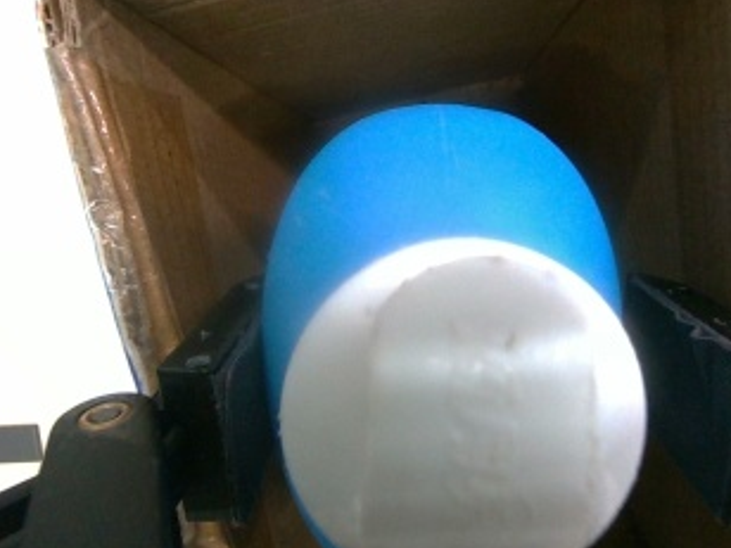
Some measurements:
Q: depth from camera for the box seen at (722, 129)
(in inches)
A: ~3.0 inches.
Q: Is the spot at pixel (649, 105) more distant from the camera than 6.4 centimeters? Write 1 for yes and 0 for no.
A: 1
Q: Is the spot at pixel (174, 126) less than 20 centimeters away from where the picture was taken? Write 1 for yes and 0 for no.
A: 1
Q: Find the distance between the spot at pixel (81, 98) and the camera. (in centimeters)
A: ~7.3 centimeters.
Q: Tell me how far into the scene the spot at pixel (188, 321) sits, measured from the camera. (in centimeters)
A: ~7.8 centimeters.
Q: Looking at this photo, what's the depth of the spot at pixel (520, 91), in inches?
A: ~8.0 inches.
